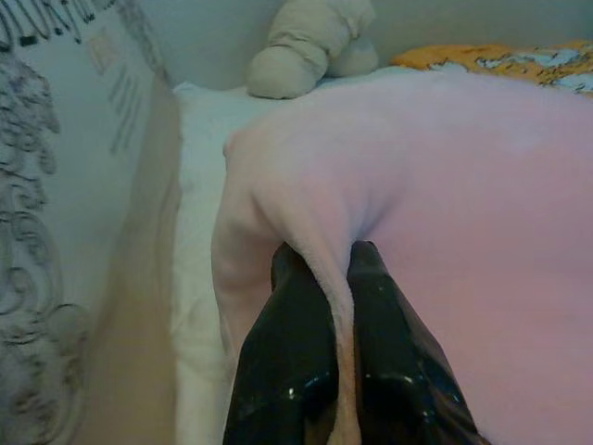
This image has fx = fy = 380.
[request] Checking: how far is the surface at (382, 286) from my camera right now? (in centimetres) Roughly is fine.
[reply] The depth is 7 centimetres.
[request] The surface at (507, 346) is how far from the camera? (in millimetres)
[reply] Roughly 91 millimetres.
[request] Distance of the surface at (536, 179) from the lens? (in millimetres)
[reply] Its depth is about 131 millimetres.
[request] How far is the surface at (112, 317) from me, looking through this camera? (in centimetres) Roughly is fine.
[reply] About 34 centimetres.
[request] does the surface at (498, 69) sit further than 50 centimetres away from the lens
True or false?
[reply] true
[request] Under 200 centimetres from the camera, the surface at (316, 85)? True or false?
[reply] true
